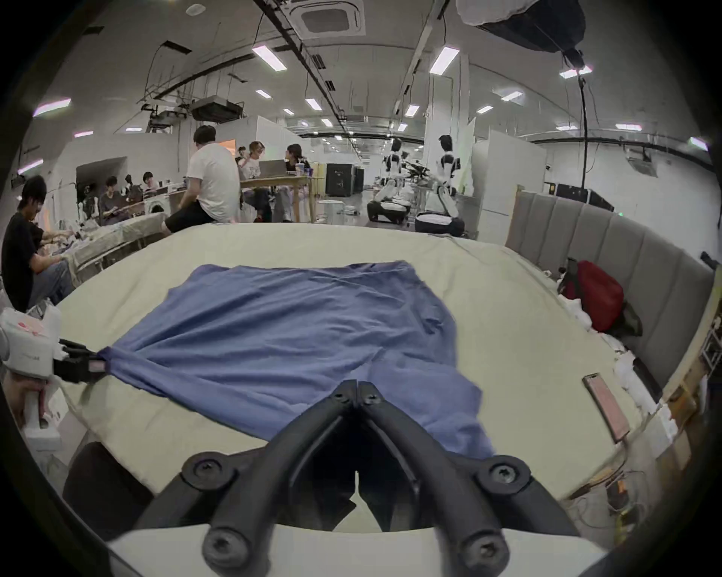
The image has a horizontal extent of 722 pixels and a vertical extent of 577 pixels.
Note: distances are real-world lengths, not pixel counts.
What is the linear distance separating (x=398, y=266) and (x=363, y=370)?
33.3 centimetres

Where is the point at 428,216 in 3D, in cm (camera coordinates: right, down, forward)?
(95.4, -102.1, 283.6)

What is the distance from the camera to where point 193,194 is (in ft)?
4.090

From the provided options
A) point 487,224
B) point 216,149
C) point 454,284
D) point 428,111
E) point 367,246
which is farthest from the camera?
point 428,111

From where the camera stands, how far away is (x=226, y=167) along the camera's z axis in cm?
131.2

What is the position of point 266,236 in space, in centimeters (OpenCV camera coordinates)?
(-41.0, -23.0, 85.9)

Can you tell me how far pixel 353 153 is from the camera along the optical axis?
24.136 ft

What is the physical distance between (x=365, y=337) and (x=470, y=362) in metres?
0.176

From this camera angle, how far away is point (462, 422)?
0.173 meters

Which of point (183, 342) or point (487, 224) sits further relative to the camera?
point (487, 224)

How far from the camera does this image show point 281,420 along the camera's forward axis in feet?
0.637

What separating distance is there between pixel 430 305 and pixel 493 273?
393 millimetres

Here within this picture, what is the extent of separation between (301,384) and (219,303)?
258 millimetres

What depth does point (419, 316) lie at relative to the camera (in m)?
0.389

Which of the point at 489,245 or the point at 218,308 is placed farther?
the point at 489,245

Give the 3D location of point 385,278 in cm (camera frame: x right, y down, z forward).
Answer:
(5.8, -2.4, 49.6)

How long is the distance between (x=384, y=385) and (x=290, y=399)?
0.118 metres

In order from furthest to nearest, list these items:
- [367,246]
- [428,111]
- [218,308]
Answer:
[428,111] > [367,246] > [218,308]

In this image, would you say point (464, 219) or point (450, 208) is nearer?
point (450, 208)

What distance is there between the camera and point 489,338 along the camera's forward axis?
0.352 m

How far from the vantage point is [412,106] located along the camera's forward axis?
4892 millimetres

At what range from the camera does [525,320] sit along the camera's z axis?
40.5cm

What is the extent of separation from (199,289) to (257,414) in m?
0.384
